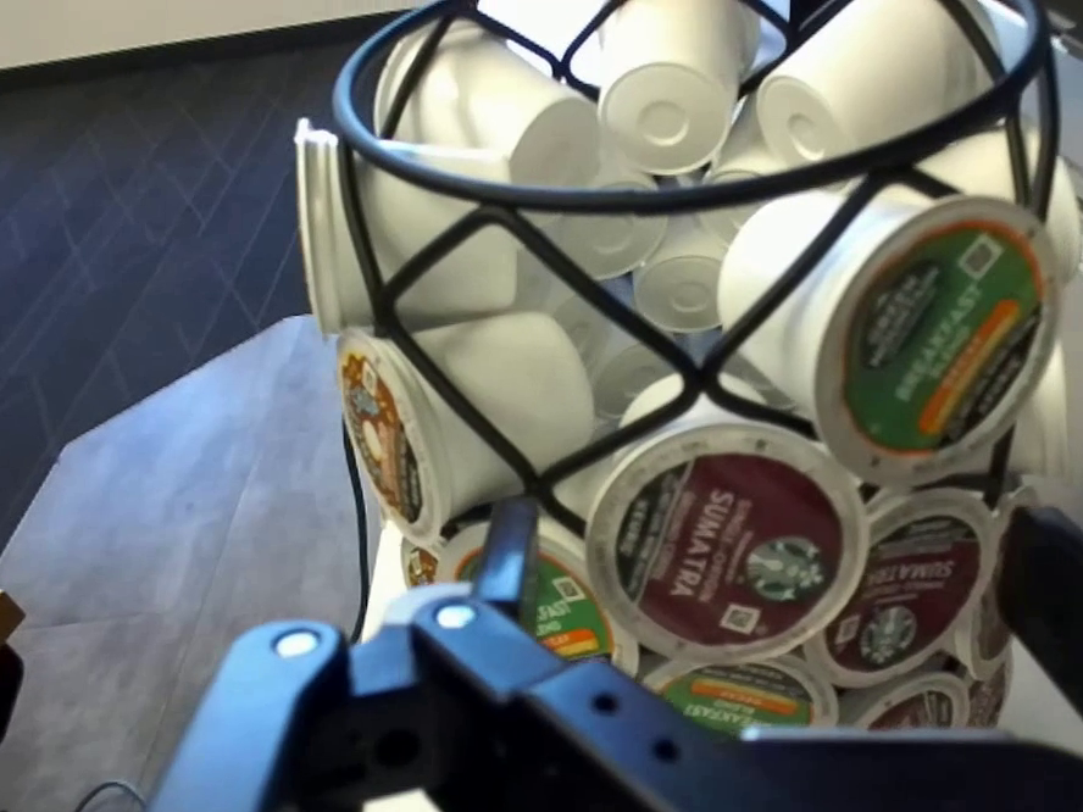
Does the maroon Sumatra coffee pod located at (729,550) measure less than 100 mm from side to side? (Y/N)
Y.
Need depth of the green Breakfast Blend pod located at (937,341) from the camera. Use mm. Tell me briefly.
It's 149 mm away.
